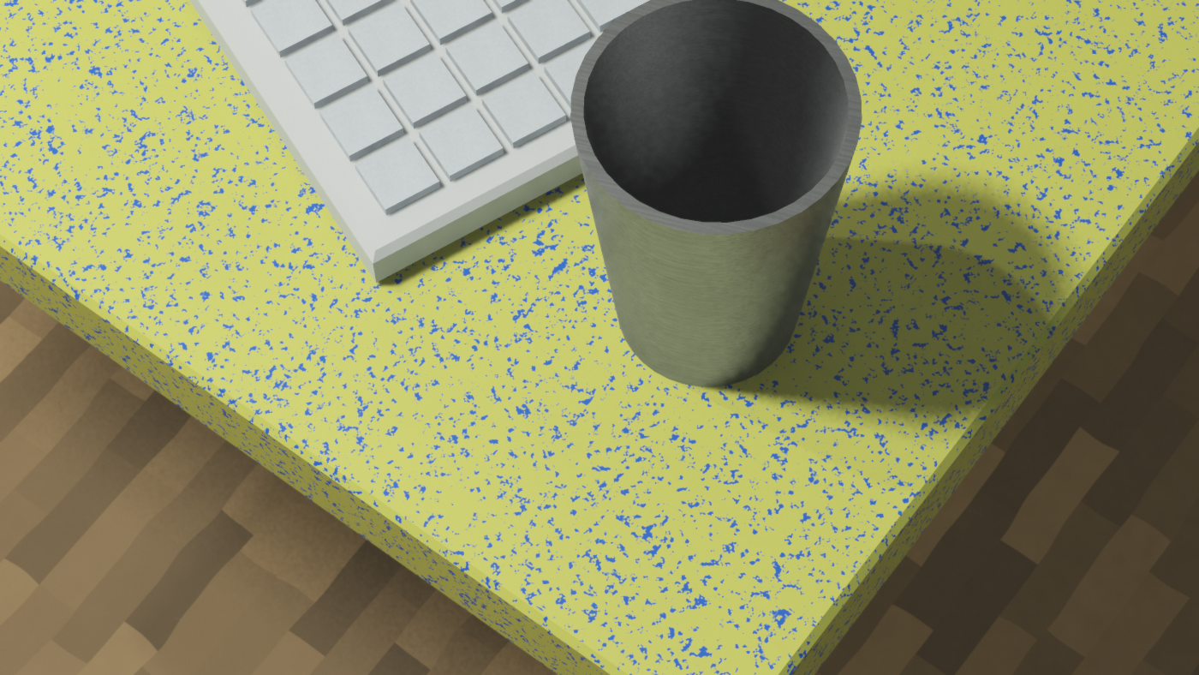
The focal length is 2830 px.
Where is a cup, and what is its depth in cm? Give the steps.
Position in the image: (713, 154)
Edges: (587, 193), (839, 193)
Apparent size = 839 - 587 = 252 px
Real size ≈ 5.7 cm
Distance = focal length · real size / apparent size = 2830 · 5.7 / 252 = 64.0 cm
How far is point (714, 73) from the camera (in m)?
0.682
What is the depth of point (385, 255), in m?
0.723
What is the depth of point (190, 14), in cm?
77.4
